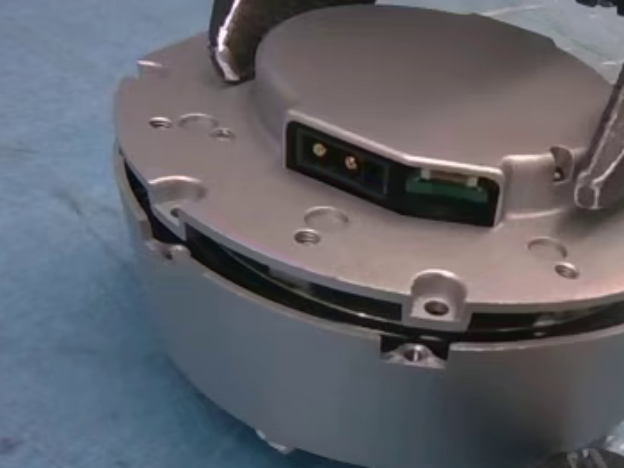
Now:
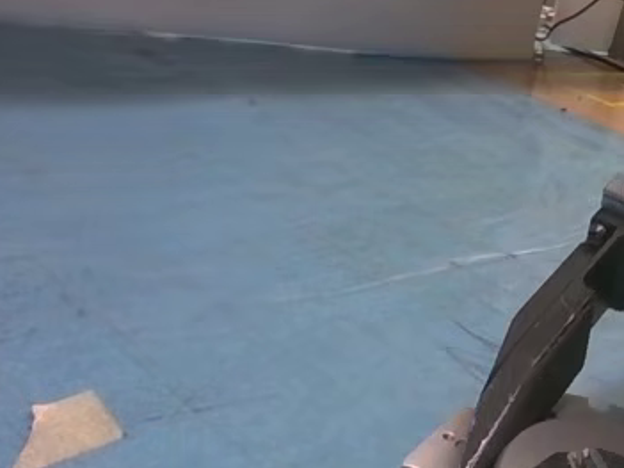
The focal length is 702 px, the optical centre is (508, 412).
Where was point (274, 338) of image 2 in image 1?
[11, 19]
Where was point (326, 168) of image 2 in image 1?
out of view
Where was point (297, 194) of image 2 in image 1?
out of view
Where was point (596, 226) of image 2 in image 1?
out of view
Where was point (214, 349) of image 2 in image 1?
out of view
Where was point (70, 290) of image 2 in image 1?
out of view
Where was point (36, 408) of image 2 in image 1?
out of view
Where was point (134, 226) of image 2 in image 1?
out of view
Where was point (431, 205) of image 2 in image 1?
out of view
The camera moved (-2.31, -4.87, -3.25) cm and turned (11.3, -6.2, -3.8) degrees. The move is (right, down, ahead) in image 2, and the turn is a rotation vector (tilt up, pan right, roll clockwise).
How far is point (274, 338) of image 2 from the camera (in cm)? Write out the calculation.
In image 1: (11, 19)
Lens distortion: too large to triangulate
Estimated depth ~ 25.0 cm
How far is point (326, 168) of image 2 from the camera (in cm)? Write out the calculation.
In image 1: out of view, so can't triangulate
Estimated depth ~ 40.9 cm
